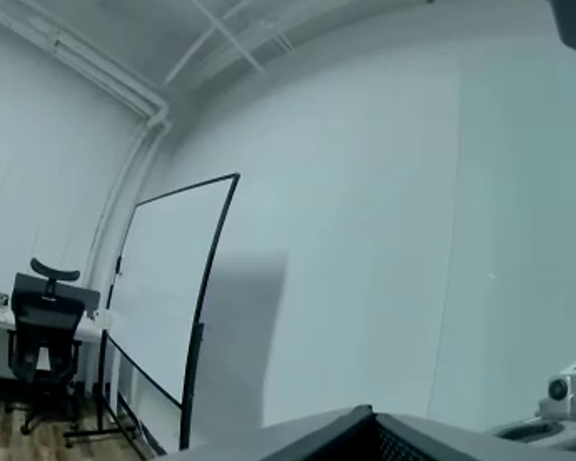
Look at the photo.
pixel of the whiteboard: column 164, row 301
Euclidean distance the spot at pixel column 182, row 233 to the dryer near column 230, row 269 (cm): no dryer visible
